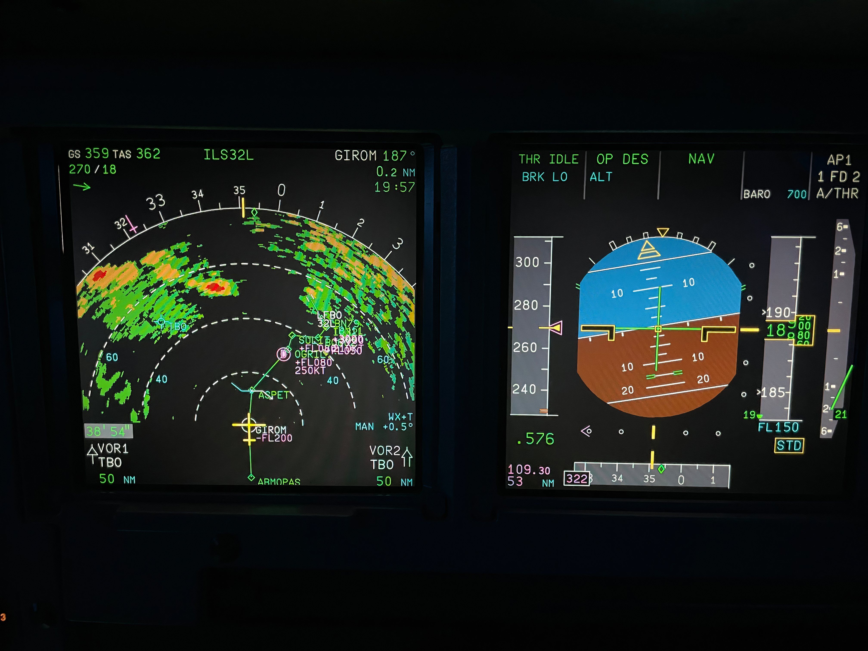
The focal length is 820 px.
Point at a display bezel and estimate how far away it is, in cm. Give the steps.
Location: (240, 141)
Edges: (66, 420), (433, 136)
Size in pixels = √((433 - 66)² + (420 - 136)²) = 464 px
Actual size ≈ 21.3 cm
Depth = focal length · actual size / size in pixels = 820 · 21.3 / 464 = 37.6 cm
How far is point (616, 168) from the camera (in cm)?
37.4
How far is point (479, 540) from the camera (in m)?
0.394
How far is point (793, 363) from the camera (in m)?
0.380
